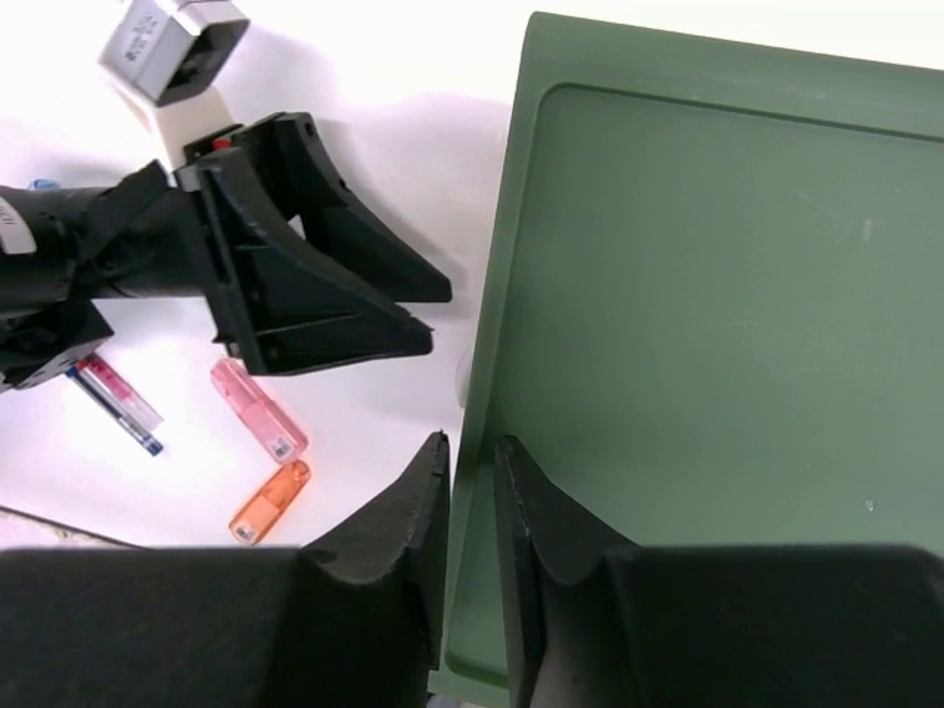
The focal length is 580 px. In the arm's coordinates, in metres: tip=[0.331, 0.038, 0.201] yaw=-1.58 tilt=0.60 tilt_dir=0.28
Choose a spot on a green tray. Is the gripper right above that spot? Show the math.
Green tray: pixel (708, 295)
Where the gripper would land: (471, 445)
Error right in the image ≈ 0.054 m
Error up in the image ≈ 0.039 m
Image right, in the arm's axes = (cos(yaw), sin(yaw)) = (cos(-1.58), sin(-1.58)) = (-0.009, -1.000)
Image up, in the arm's axes = (-sin(yaw), cos(yaw)) = (1.000, -0.009)
Move = error right * image right + error up * image up = 0.054 * (-0.009, -1.000) + 0.039 * (1.000, -0.009) = (0.039, -0.054) m
Target = tip + move = (0.331, 0.038) + (0.039, -0.054) = (0.370, -0.016) m
Length of the move = sqrt(0.039^2 + (-0.054)^2) = 0.067 m
Lined up (within 0.02 m)? 0.067 >= 0.02, so no
